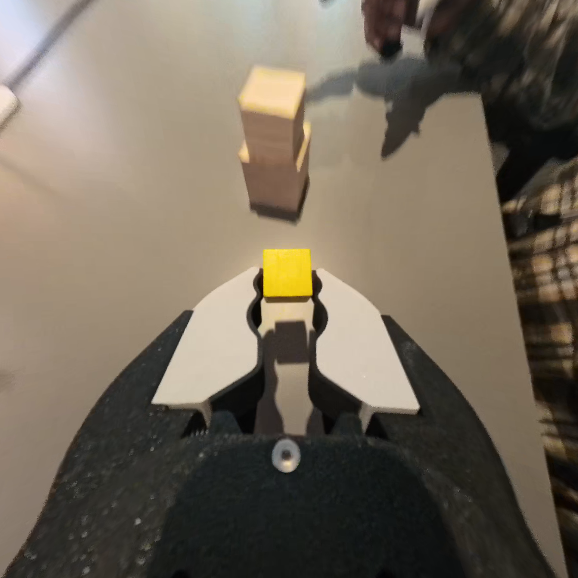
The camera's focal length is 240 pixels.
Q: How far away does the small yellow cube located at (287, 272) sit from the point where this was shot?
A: Somewhere near 12.1 centimeters.
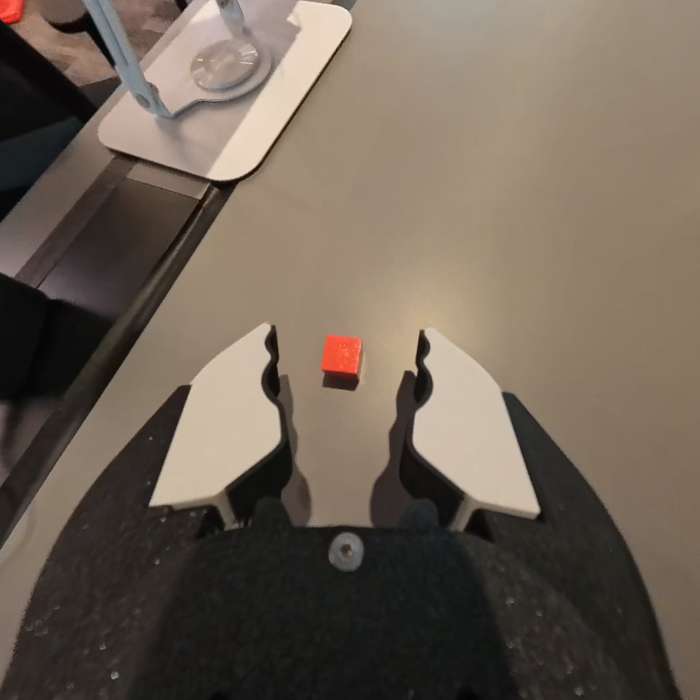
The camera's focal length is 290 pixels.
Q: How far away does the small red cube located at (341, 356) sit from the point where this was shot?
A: Somewhere near 16.0 centimeters.
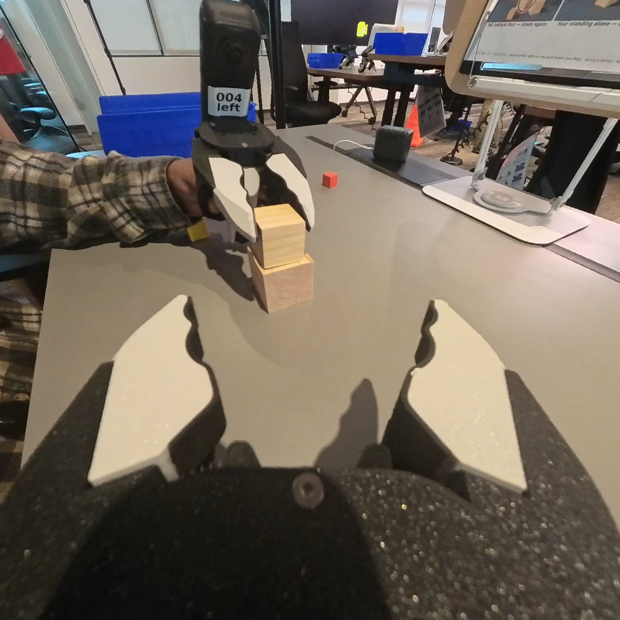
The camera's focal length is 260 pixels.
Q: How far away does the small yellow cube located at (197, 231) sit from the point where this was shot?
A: Somewhere near 34.9 centimeters.
